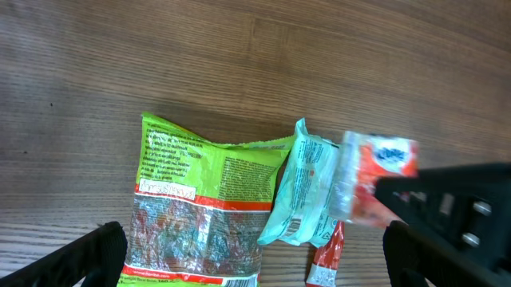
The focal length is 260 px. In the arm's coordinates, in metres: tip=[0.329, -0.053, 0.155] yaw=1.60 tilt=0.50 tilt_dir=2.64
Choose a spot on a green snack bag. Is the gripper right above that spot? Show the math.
Green snack bag: at (204, 186)
Spot straight below the gripper: (213, 176)
Error right in the image ≈ -0.007 m
Error up in the image ≈ -0.009 m
Image right, in the arm's axes = (cos(yaw), sin(yaw)) = (cos(1.60), sin(1.60)) = (-0.029, 1.000)
Image up, in the arm's axes = (-sin(yaw), cos(yaw)) = (-1.000, -0.029)
Move = error right * image right + error up * image up = -0.007 * (-0.029, 1.000) + (-0.009) * (-1.000, -0.029) = (0.009, -0.007) m
Target = tip + move = (0.329, -0.053) + (0.009, -0.007) = (0.338, -0.060) m
Distance to move = sqrt(0.009^2 + (-0.007)^2) = 0.011 m
Lined up (within 0.02 m)? 0.011 < 0.02, so yes
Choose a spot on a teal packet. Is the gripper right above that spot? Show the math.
Teal packet: at (300, 223)
Spot straight below the gripper: (213, 176)
Error right in the image ≈ 0.082 m
Error up in the image ≈ -0.047 m
Image right, in the arm's axes = (cos(yaw), sin(yaw)) = (cos(1.60), sin(1.60)) = (-0.029, 1.000)
Image up, in the arm's axes = (-sin(yaw), cos(yaw)) = (-1.000, -0.029)
Move = error right * image right + error up * image up = 0.082 * (-0.029, 1.000) + (-0.047) * (-1.000, -0.029) = (0.045, 0.083) m
Target = tip + move = (0.329, -0.053) + (0.045, 0.083) = (0.374, 0.030) m
Distance to move = sqrt(0.045^2 + 0.083^2) = 0.094 m
Lined up (within 0.02 m)? 0.094 >= 0.02, so no
